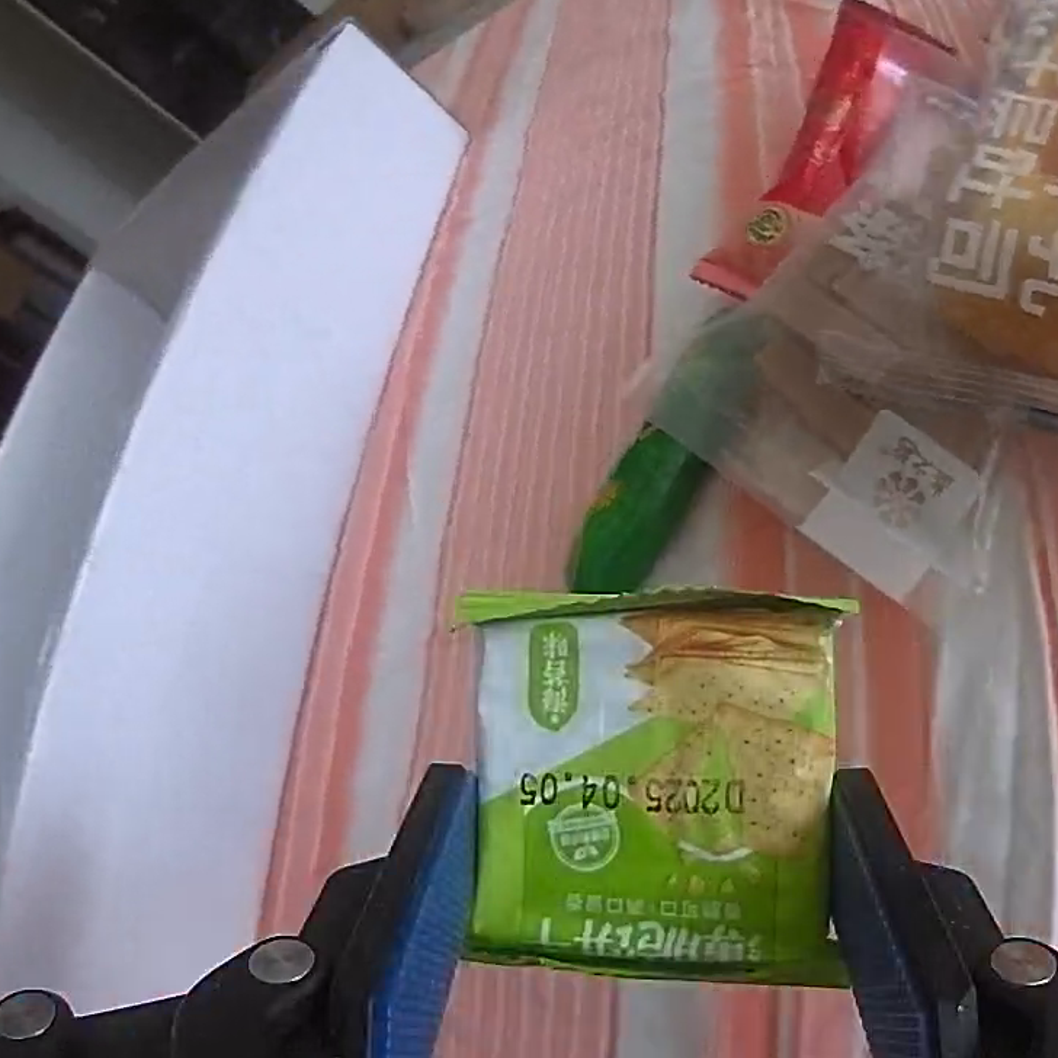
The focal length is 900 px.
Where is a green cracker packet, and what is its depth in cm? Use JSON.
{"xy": [654, 786], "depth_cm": 10.8}
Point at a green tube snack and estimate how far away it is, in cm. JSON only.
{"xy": [654, 489], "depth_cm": 23.6}
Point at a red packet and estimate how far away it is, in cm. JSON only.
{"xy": [818, 147], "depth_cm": 24.6}
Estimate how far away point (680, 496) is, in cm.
23.9
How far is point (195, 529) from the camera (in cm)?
29.4
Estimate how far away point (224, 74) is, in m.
2.84
